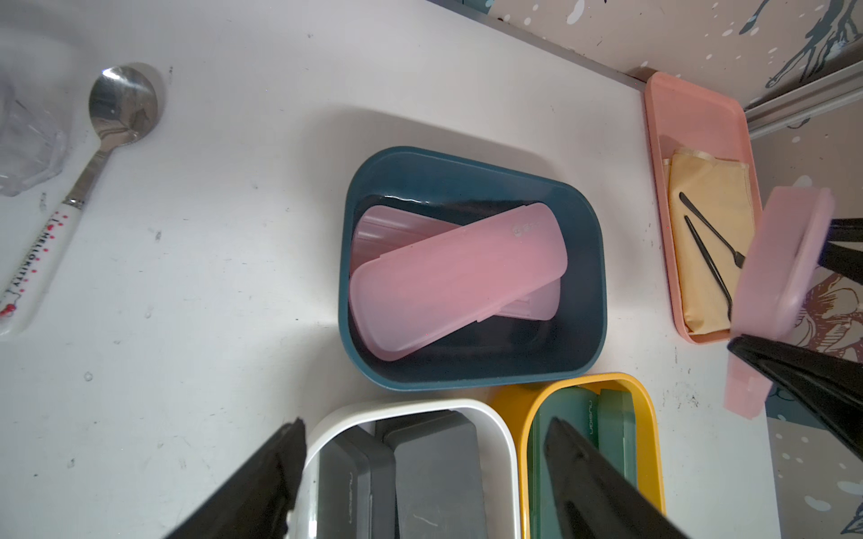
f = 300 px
Input: What is the up/down distance the TCP must travel in the tool frame to align with the dark blue tub at <467, 168>? Use mm.
Output: up by 40
Input: Horizontal alignment with the metal spoon at <123, 106> requires moving which way, left or right?
Output: left
Input: In the wrist-mounted camera's frame, is an up or a down shift needed to point at the metal spoon at <123, 106>?
Output: up
Input: i need the depth for the dark blue tub at <467, 168>
Use mm.
Output: 255
